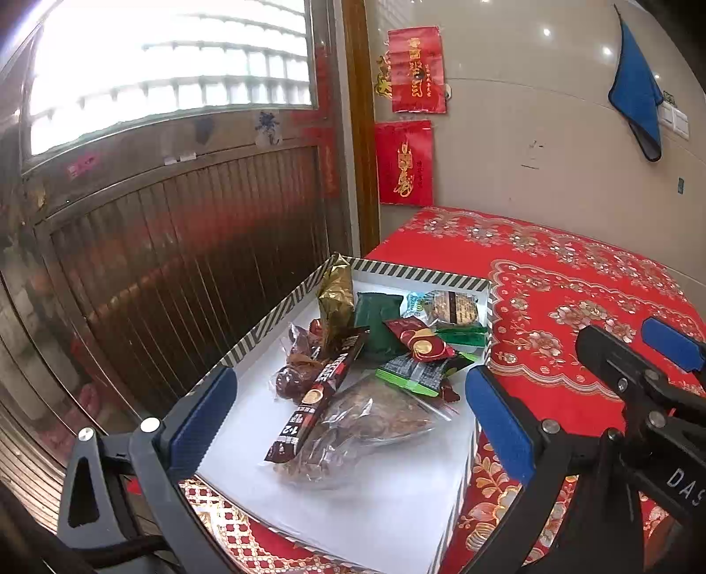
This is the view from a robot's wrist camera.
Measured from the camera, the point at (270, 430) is 19.7 cm away.
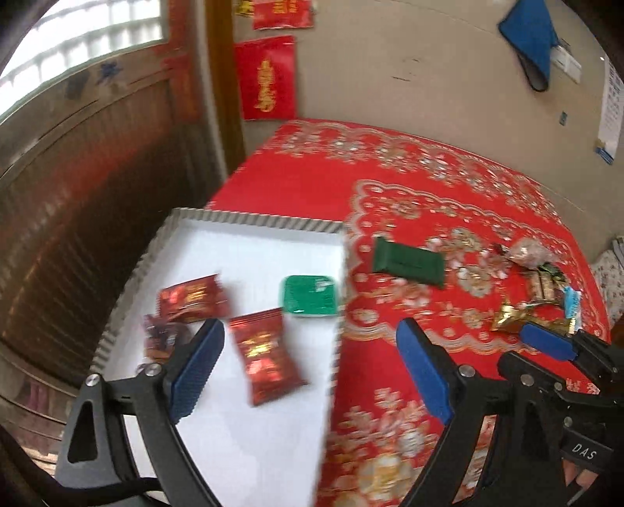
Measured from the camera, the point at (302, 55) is 46.2 cm away.
